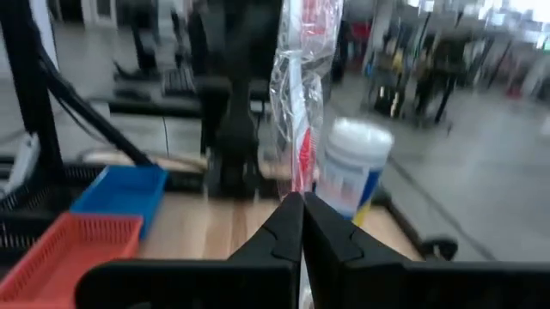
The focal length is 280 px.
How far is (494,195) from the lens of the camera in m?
2.686

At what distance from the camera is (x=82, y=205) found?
1.431 ft

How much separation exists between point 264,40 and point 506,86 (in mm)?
6585

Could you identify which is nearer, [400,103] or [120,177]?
[120,177]

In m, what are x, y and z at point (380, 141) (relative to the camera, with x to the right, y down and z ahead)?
(0.175, -0.024, 0.461)

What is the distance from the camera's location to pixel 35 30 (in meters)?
0.446

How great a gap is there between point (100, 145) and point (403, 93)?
485.8 centimetres

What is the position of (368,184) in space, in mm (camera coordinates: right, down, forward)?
(159, 49, 474)

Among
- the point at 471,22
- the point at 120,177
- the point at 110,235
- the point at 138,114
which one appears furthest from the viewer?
the point at 471,22

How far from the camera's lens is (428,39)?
14.605 feet

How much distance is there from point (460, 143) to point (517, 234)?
6.940 ft

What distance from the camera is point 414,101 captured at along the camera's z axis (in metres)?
4.691

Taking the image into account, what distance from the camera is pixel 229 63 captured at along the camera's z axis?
0.230m

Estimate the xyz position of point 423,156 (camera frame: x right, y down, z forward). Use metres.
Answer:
(1.779, 0.015, 3.325)

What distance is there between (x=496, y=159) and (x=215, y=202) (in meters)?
4.283

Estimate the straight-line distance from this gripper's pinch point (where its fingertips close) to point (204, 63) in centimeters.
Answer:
17.2

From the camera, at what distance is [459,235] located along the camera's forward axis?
201.9 centimetres

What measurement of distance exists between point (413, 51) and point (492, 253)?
12.108ft

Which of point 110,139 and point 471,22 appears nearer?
point 110,139

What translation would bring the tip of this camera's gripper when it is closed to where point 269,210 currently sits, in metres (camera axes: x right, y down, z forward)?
(-0.022, 0.098, 0.476)

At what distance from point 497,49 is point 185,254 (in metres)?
6.379

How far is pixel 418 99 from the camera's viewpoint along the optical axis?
452.6cm

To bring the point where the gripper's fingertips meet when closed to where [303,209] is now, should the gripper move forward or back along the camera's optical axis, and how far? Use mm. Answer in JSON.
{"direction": "back", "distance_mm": 21}

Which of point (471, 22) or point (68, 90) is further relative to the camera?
point (471, 22)

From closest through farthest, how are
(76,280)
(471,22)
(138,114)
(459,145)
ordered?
(76,280) → (138,114) → (459,145) → (471,22)

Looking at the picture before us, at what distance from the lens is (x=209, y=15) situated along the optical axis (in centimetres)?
22.1

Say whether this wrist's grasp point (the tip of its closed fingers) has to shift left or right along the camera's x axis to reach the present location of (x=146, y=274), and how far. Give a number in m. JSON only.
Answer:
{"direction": "left", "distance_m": 0.027}
